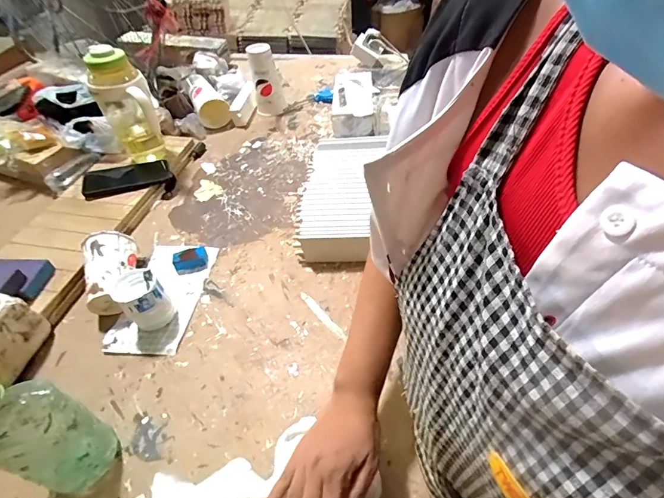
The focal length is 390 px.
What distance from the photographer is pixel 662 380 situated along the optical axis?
0.484ft

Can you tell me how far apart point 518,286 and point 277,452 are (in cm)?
39.7

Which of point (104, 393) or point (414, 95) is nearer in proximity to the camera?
point (414, 95)

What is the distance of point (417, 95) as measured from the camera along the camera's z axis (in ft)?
0.928

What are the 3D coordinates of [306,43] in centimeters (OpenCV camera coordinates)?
(-11.0, -92.8, 176.3)

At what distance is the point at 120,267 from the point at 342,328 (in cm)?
39.8

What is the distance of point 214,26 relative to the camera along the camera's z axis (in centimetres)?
206.2

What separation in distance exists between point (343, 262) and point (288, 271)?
10.1cm

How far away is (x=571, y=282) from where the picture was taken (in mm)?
171

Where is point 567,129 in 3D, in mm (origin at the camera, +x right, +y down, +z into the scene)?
(111, -56, 172)

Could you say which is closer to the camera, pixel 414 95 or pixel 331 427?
pixel 414 95

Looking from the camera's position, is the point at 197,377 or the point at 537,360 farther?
the point at 197,377

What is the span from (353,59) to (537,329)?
1.402 m

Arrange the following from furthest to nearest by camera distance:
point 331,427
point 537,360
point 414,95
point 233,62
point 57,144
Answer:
point 233,62 → point 57,144 → point 331,427 → point 414,95 → point 537,360

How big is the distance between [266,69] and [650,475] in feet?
3.792

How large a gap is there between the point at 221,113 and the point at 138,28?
0.818 meters

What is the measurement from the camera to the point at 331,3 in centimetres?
218.2

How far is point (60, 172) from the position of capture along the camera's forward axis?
975 mm

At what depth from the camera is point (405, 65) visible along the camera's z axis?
1.300 m

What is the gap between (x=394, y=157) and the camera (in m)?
0.261

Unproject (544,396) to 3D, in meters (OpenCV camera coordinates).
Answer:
(0.105, 0.073, 0.182)

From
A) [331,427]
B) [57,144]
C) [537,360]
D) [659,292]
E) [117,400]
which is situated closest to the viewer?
[659,292]

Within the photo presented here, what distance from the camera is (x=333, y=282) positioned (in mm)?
679
